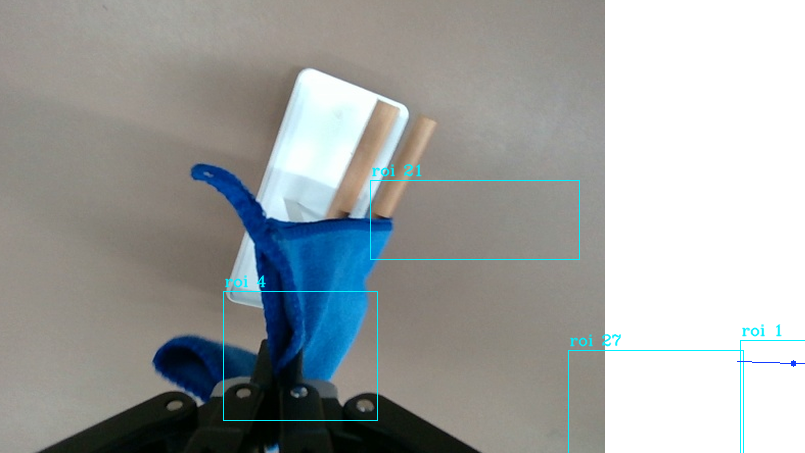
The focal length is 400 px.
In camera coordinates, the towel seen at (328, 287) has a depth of 18.1 centimetres.
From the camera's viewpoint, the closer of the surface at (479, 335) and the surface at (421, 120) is the surface at (421, 120).
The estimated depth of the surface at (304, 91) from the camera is 34.2 centimetres.
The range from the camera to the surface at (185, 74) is 32.8 centimetres.
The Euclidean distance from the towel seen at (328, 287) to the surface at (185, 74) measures 23.9 centimetres.
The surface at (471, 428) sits 57.3 centimetres from the camera.
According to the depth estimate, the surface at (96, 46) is 31.0 centimetres from the camera.
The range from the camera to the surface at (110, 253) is 38.2 centimetres.
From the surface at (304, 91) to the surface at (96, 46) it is 16.8 centimetres.
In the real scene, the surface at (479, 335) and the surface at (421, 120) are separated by 29.1 centimetres, point to point.
